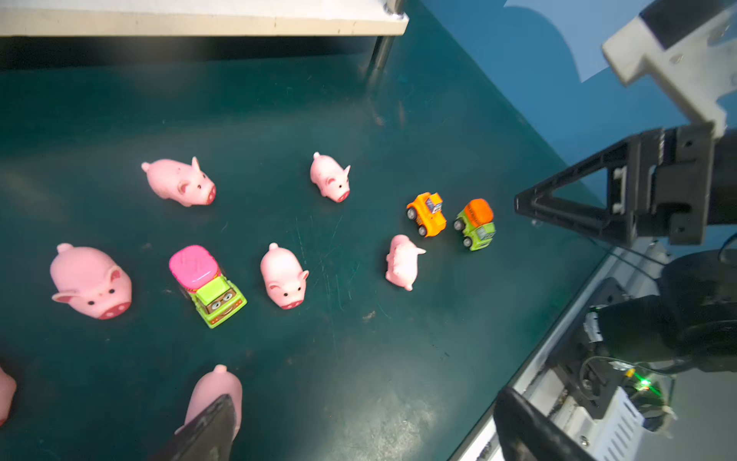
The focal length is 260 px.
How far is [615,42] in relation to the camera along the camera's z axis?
172 millimetres

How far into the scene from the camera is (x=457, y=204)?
0.341m

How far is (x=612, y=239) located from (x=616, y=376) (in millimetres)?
221

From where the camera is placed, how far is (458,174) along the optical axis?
1.207ft

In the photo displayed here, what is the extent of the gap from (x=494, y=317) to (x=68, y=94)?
0.455m

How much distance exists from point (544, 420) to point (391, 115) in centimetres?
37.4

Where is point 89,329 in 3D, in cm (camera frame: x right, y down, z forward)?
(-18.2, 4.5, 17.1)

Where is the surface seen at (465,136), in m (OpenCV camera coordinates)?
(0.164, -0.176, 0.412)

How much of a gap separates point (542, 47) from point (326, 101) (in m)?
0.453

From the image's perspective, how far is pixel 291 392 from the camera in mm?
194

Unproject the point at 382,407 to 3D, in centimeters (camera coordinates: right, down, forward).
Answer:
(1.6, 11.6, 21.1)

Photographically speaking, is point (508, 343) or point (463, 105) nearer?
point (508, 343)

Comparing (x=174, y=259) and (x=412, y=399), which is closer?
(x=174, y=259)

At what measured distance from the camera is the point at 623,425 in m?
0.283

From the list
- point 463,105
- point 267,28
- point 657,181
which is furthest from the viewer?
point 463,105

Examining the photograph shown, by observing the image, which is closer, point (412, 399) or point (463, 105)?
point (412, 399)

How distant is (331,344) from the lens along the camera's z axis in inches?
8.53

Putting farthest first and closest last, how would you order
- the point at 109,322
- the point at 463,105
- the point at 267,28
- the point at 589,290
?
the point at 463,105
the point at 589,290
the point at 267,28
the point at 109,322

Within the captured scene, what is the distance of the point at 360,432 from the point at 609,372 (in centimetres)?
30.0

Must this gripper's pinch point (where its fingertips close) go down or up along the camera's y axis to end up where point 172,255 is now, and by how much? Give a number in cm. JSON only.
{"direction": "up", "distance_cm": 5.1}

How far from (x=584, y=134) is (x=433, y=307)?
0.500 m

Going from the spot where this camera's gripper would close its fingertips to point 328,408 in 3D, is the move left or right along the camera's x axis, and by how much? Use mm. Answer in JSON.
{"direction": "left", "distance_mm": 26}

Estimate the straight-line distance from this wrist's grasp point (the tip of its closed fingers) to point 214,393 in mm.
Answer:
116

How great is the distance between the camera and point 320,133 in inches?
12.20

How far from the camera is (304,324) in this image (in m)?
0.216

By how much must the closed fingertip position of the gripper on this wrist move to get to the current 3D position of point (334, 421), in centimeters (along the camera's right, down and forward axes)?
(-2.1, 6.6, 10.1)

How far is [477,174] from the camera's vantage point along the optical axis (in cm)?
38.1
